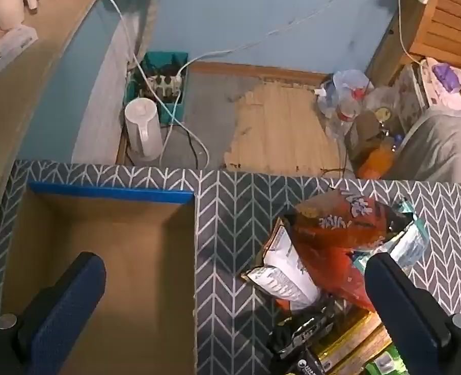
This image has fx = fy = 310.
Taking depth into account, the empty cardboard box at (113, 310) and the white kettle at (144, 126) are thirty-one inches apart.
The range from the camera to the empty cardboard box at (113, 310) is fifteen inches.
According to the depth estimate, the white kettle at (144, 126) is forty-two inches from the camera.
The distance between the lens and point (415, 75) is forty-four inches.
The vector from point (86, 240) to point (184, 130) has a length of forty inches.
